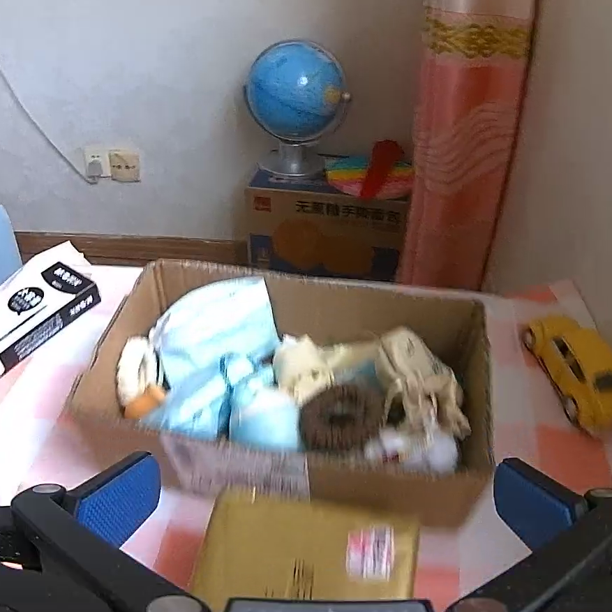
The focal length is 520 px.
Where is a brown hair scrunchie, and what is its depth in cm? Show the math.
Position in the image: (345, 416)
Edge pixels: (300, 418), (384, 418)
Apparent span = 384 − 300 = 84 px
Actual span ≈ 4.6 cm
Depth = focal length × actual span / apparent span = 520 × 4.6 / 84 = 28.5 cm
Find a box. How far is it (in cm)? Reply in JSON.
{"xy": [325, 309], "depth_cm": 35.0}
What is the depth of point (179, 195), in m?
1.300
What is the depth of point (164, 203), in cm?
131.7
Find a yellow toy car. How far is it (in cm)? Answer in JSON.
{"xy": [577, 359], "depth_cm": 34.1}
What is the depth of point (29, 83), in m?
1.093
